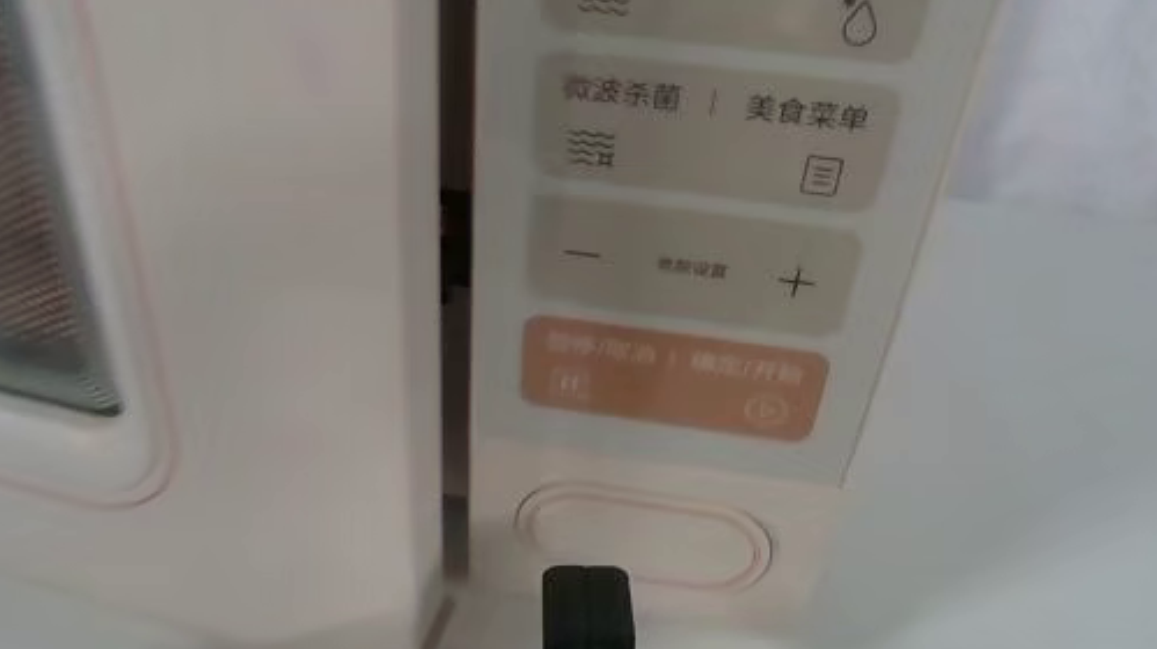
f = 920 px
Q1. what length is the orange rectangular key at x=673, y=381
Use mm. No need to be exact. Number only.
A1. 58

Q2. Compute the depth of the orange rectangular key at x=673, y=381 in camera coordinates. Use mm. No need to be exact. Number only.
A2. 179

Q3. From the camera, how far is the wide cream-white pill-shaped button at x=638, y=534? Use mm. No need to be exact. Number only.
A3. 204

